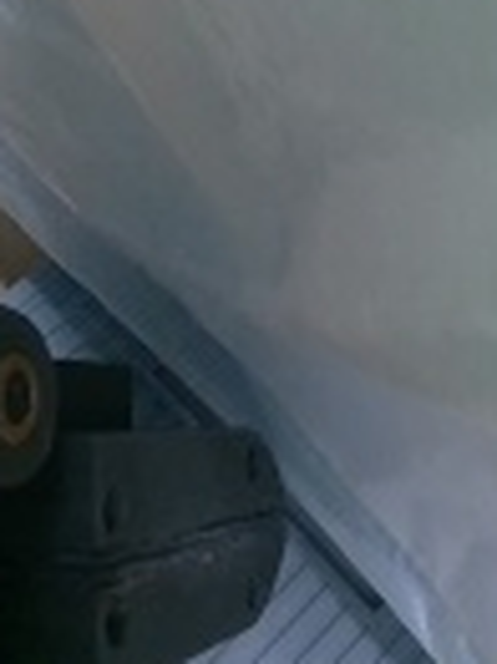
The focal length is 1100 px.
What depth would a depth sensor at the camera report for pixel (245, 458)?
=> 100 mm
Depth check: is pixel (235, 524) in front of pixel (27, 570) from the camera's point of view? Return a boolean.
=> false
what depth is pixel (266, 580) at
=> 101 mm
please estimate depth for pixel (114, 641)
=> 77 mm
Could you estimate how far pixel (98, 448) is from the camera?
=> 77 mm
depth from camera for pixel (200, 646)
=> 88 mm
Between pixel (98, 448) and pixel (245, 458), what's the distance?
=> 25 mm
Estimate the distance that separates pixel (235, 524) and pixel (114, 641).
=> 21 mm
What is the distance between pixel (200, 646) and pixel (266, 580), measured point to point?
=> 14 mm
